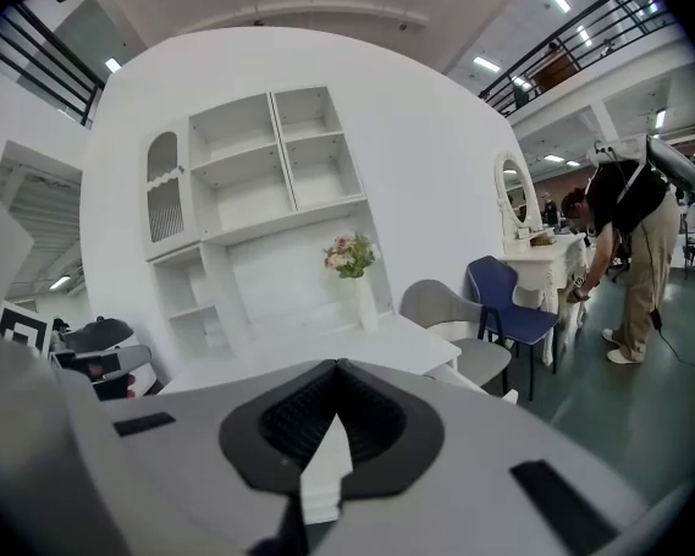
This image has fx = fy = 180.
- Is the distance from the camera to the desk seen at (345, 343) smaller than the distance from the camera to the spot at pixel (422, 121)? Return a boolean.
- True
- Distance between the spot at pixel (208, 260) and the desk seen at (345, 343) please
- 622 mm
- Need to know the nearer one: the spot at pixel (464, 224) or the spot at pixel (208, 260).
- The spot at pixel (208, 260)
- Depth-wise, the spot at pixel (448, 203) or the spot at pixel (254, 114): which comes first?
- The spot at pixel (254, 114)
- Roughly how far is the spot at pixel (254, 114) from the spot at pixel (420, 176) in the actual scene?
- 1006 mm
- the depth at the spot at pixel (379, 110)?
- 931 mm
